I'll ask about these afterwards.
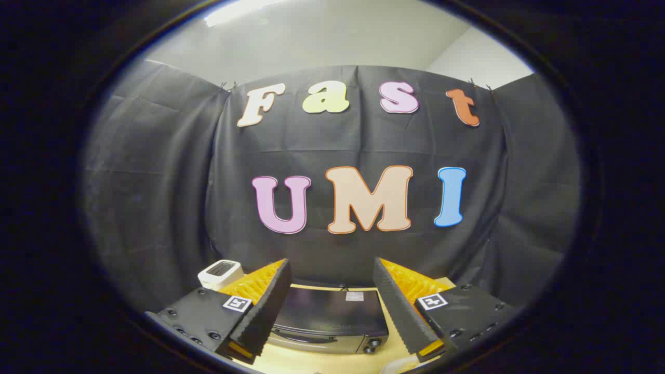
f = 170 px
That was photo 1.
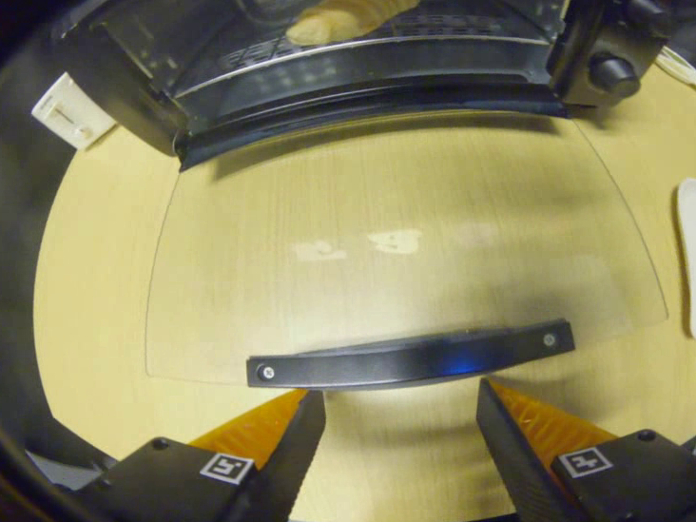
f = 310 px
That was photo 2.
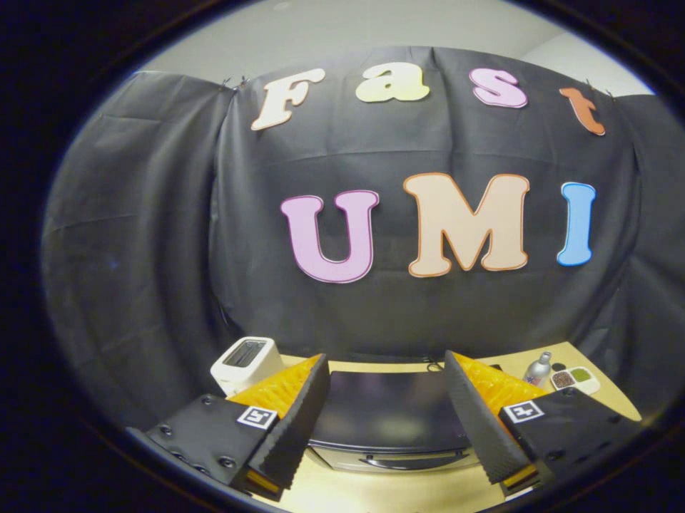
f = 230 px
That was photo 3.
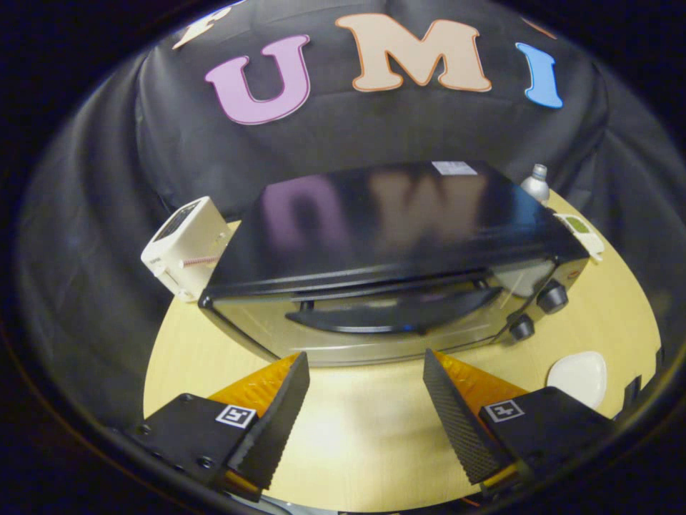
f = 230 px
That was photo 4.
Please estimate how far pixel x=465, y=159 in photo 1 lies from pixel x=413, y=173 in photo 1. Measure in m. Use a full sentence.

In the real scene, pixel x=465, y=159 in photo 1 and pixel x=413, y=173 in photo 1 are separated by 0.306 metres, point to point.

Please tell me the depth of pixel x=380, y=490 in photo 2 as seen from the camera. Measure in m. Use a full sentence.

Judging by eye, pixel x=380, y=490 in photo 2 is 0.133 metres from the camera.

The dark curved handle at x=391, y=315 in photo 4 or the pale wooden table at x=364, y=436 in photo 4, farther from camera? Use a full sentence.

Measured from the camera, the farther of the dark curved handle at x=391, y=315 in photo 4 and the pale wooden table at x=364, y=436 in photo 4 is the pale wooden table.

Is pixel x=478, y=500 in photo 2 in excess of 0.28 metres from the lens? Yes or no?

No

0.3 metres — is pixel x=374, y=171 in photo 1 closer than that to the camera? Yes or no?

No

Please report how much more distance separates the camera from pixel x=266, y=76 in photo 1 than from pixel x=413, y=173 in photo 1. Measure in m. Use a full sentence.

Relative to pixel x=413, y=173 in photo 1, pixel x=266, y=76 in photo 1 is further back by 0.141 metres.

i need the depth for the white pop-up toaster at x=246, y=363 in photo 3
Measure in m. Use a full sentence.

The picture puts the white pop-up toaster at x=246, y=363 in photo 3 at a depth of 0.500 metres.

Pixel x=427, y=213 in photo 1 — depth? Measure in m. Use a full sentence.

Along the camera's viewing axis, pixel x=427, y=213 in photo 1 is 0.665 metres out.

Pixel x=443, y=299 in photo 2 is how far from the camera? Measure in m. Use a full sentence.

Pixel x=443, y=299 in photo 2 has a depth from the camera of 0.158 metres.

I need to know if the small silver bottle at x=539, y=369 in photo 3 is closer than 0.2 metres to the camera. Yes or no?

No

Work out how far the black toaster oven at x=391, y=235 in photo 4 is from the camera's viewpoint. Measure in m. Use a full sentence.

The distance between the lens and the black toaster oven at x=391, y=235 in photo 4 is 0.167 metres.

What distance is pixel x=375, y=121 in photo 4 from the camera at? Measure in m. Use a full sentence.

Pixel x=375, y=121 in photo 4 is at a depth of 0.482 metres.

